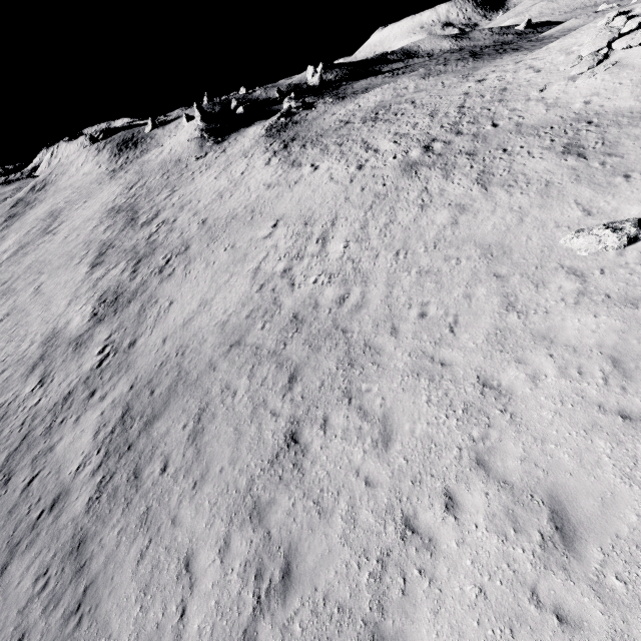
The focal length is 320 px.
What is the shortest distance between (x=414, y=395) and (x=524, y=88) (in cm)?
2319

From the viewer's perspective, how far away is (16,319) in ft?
81.4

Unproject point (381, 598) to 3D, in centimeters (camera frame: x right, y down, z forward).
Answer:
(124, 567, 654)

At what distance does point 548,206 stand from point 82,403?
21852 mm

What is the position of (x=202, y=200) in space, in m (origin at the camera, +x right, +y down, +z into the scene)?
(-11.08, -11.27, 30.19)

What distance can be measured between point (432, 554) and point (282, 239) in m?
17.1

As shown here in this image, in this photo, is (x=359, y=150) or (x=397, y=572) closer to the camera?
(x=397, y=572)

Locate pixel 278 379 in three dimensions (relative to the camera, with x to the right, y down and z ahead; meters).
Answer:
(-1.58, 2.23, 12.17)

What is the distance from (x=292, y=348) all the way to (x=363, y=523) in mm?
6940

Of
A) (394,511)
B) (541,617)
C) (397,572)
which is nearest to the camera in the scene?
(541,617)

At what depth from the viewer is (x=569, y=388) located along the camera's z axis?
25.7 feet

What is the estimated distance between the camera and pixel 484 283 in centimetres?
1145

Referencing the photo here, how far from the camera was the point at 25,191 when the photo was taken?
71688 millimetres

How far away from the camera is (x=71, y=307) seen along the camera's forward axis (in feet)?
74.9

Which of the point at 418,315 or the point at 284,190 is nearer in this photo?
the point at 418,315

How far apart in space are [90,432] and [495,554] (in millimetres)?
14678

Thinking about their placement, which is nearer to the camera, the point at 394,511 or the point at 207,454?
the point at 394,511

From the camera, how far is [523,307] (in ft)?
33.2

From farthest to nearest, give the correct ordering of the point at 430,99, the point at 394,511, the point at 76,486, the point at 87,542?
the point at 430,99 → the point at 76,486 → the point at 87,542 → the point at 394,511

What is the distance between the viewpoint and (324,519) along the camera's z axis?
806 centimetres

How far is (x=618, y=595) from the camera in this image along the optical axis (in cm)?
522

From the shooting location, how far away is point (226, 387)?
12.8 meters

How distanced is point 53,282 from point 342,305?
2806 centimetres
